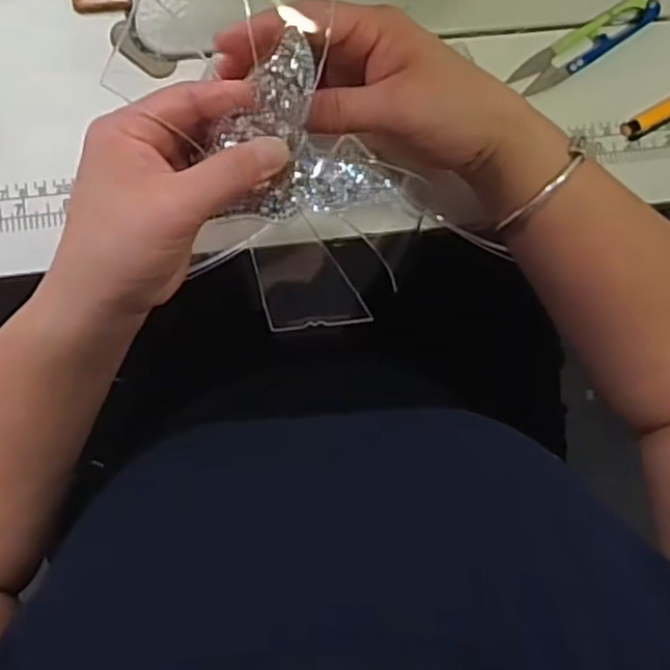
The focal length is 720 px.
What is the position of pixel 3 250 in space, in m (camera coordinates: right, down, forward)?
(-0.181, -0.047, 0.388)

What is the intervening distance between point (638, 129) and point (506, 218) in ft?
0.42

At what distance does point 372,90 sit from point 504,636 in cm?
21.7

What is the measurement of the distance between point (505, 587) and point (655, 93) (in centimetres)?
31.8

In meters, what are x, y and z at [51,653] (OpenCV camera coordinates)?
(-0.095, 0.104, 0.256)

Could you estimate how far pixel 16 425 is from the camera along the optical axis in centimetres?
32.9

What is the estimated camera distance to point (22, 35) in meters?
0.38

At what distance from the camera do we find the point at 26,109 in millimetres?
385

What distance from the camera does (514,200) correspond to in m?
0.36

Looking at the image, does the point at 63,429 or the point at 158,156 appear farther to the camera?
the point at 63,429

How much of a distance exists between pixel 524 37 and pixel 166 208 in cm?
26.2

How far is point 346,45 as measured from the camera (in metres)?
0.32

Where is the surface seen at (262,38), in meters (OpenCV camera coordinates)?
(-0.032, -0.130, 0.302)

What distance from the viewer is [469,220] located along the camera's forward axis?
409 millimetres

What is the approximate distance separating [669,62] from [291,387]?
1.187 ft

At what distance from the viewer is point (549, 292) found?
387 millimetres

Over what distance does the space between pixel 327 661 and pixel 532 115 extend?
0.25 meters

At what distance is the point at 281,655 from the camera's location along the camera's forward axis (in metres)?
0.24

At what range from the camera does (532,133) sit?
0.34 meters
